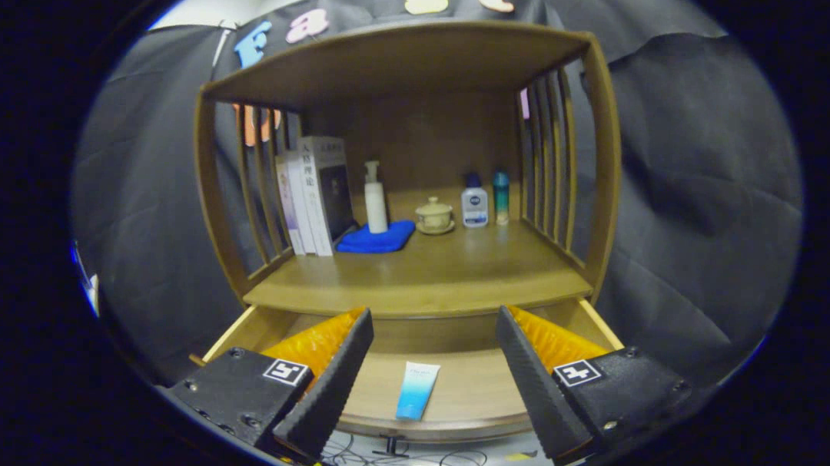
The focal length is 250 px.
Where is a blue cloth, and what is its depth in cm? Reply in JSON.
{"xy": [360, 242], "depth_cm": 48.6}
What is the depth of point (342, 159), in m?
0.558
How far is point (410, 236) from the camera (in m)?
0.552
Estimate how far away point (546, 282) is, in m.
0.316
